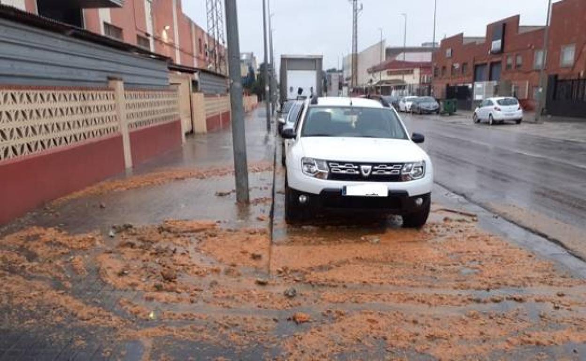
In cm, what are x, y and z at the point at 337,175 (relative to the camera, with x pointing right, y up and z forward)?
(54, 6, 604)

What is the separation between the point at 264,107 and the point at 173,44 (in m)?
31.9

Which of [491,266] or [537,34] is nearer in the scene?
[491,266]

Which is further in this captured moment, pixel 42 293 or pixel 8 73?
pixel 8 73

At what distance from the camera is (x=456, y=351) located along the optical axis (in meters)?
3.55

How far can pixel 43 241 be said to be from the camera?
579 cm

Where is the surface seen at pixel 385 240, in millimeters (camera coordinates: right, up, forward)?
(1125, -732, 6074)

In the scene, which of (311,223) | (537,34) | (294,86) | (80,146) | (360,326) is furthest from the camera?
(537,34)

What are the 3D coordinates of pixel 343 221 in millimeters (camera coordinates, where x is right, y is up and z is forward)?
(694, -565, 6879)

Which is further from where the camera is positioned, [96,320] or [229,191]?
[229,191]

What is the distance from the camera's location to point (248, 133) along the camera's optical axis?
2289cm

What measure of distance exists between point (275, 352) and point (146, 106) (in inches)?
432

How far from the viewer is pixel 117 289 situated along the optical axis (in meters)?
4.54

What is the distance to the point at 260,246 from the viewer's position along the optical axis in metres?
5.75

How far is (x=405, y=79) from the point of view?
79.3 m

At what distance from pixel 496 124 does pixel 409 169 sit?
2600 cm

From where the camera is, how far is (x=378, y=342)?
12.1 ft

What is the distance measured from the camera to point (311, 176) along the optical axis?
6.11 meters

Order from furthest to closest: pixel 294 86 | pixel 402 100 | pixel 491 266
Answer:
pixel 402 100, pixel 294 86, pixel 491 266

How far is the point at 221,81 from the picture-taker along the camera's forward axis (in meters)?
30.6

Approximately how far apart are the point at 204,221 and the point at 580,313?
4.43m

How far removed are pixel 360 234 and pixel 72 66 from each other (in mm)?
6212

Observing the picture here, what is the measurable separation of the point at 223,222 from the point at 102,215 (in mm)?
1774
